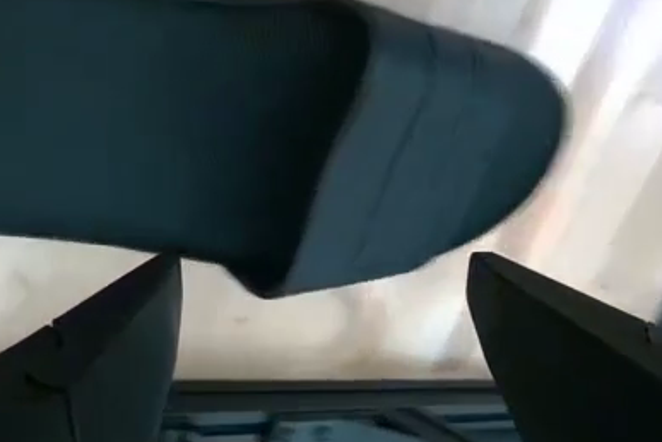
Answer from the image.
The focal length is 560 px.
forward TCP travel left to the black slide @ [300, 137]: 9.8 cm
